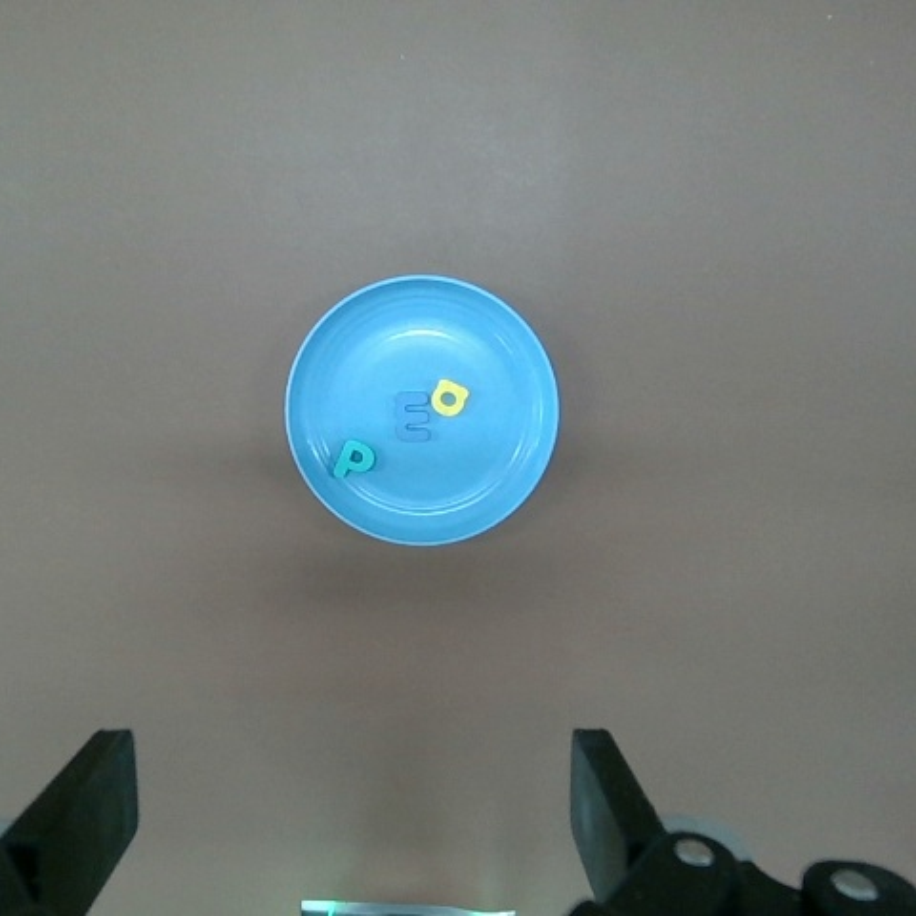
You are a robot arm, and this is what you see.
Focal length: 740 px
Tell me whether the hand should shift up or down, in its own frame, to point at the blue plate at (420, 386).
To aim directly at the blue plate at (420, 386), the end effector must shift, in its own frame, up.
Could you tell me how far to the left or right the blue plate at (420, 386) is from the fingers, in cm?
2.3 cm to the right to line up with the blue plate at (420, 386).
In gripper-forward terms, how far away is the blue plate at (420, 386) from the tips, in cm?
39.2 cm in the pointing direction.
